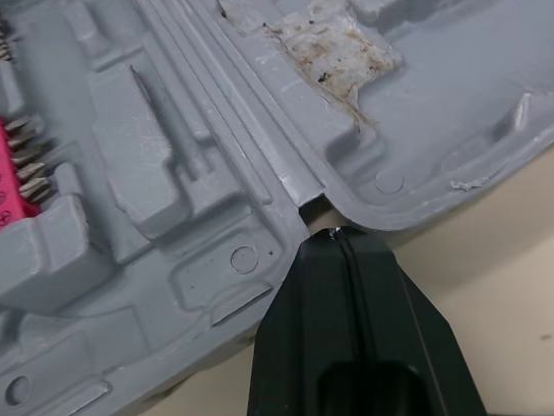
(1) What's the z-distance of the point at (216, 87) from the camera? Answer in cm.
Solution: Approximately 12.1 cm.
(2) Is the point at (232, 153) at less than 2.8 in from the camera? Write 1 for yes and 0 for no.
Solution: 0
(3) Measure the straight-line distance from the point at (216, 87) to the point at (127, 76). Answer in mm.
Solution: It comes to 36 mm.
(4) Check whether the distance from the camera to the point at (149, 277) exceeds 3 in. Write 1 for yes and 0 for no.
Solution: 1
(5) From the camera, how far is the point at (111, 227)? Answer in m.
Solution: 0.121 m from the camera.
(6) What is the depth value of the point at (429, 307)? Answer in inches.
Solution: The camera is 2.6 in from the point at (429, 307).
